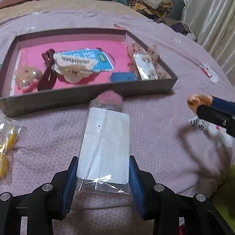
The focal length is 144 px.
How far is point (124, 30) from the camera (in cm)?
34.1
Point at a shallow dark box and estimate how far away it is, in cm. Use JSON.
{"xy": [79, 95], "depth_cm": 19.0}
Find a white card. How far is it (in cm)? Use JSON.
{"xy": [106, 150], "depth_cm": 11.4}
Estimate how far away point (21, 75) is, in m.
0.189
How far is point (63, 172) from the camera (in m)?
0.094
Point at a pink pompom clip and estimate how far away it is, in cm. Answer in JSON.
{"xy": [111, 97], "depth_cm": 18.7}
